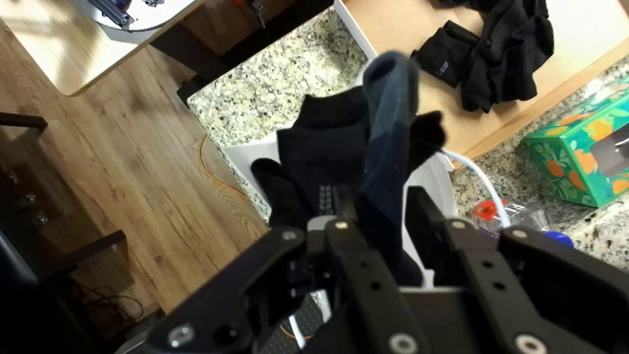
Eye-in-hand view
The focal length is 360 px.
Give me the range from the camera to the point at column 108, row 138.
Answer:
The depth is 144.4 cm.
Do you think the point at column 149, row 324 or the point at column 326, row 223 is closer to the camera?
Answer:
The point at column 326, row 223.
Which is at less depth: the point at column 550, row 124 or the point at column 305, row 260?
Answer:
That would be the point at column 305, row 260.
